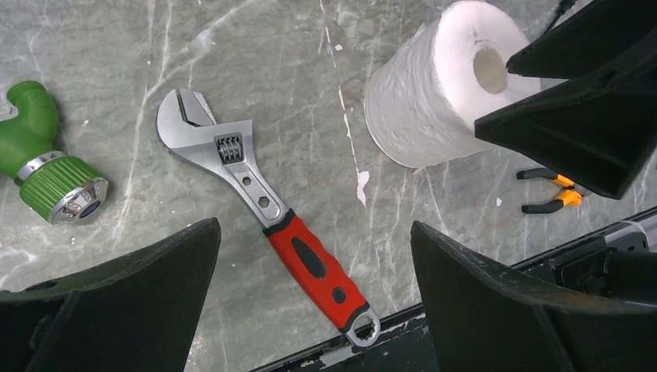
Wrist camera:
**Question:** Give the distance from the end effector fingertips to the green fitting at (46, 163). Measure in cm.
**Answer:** 16.6 cm

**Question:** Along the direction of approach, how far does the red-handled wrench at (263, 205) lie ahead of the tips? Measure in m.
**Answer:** 0.075 m

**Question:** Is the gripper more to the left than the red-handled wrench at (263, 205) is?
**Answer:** nope

